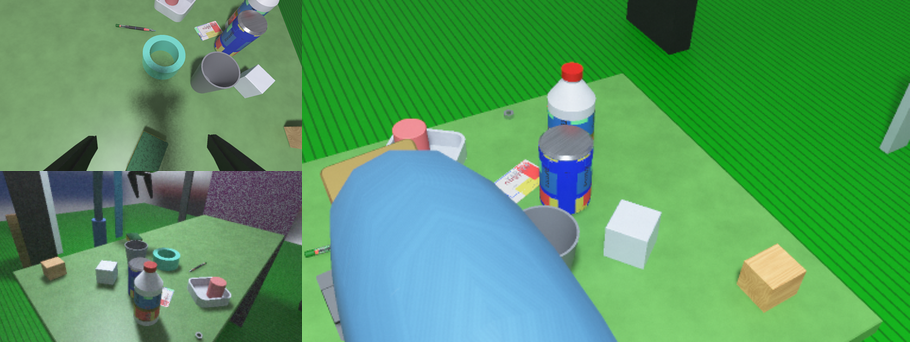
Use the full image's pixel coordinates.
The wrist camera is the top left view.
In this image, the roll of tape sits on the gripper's right.
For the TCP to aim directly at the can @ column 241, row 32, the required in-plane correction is 21.5 cm right and 12.2 cm up.
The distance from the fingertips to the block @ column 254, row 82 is 34.0 cm.
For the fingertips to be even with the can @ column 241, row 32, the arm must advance 24.1 cm.
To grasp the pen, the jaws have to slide left.
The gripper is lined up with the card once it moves 18.8 cm right and 15.0 cm up.
